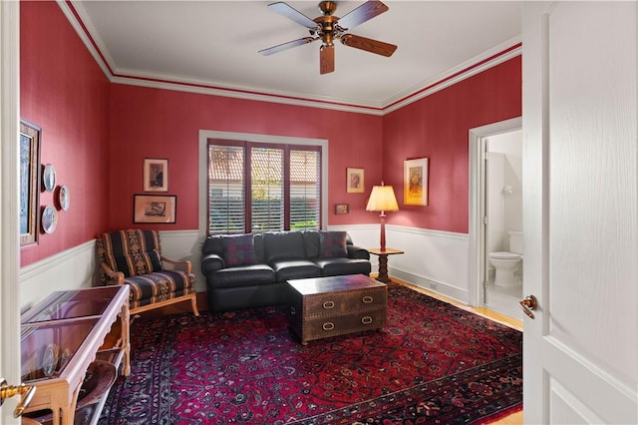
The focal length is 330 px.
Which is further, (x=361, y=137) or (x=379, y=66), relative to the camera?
(x=361, y=137)

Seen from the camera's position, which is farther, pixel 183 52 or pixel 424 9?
pixel 183 52

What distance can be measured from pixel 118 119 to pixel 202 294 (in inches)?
105

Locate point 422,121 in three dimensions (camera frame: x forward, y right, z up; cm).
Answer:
(504, 158, 140)

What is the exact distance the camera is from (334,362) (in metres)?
2.73

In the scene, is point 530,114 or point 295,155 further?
point 295,155

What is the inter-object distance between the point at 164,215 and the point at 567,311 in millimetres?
4669

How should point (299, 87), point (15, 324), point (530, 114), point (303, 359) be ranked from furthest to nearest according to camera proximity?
point (299, 87)
point (303, 359)
point (530, 114)
point (15, 324)

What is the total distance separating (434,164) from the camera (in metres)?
4.84

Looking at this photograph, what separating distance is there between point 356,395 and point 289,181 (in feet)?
11.9

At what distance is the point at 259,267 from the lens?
4.25 metres

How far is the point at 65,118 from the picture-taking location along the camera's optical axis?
2773 mm

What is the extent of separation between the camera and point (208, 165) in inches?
192

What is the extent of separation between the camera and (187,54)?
3.90 m

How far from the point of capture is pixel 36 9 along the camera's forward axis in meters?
2.17

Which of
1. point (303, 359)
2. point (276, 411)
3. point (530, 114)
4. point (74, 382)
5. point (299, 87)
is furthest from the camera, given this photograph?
point (299, 87)

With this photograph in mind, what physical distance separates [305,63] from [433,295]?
360 centimetres

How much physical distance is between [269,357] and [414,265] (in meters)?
3.11

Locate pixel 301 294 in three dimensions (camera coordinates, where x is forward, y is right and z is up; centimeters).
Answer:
(303, -16, -76)

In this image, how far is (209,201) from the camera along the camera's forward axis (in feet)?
16.0

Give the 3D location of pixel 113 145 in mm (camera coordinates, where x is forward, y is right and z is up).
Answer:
(4379, -2745, 897)

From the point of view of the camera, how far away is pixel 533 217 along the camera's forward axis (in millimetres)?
1129

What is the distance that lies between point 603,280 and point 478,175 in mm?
3589
